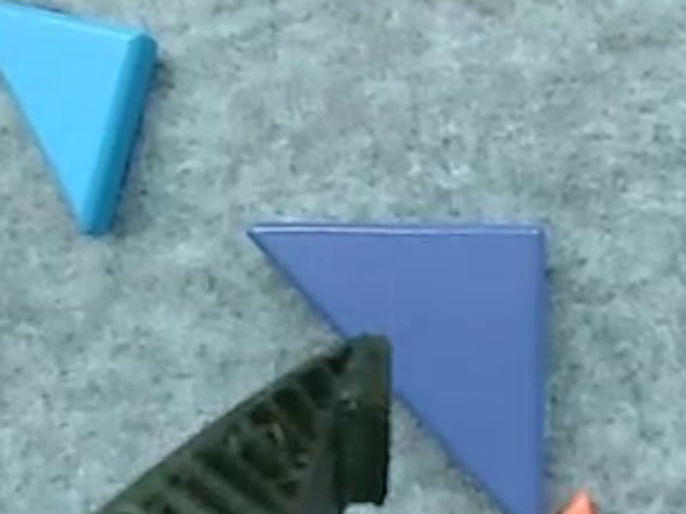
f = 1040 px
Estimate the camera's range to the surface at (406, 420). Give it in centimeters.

around 17.1 cm

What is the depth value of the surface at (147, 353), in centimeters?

around 18.0 cm

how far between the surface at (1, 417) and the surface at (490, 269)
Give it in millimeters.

around 87 mm

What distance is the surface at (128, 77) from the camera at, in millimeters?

around 174 mm

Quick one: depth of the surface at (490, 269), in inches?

around 6.3 in

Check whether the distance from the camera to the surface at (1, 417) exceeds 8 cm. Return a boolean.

true

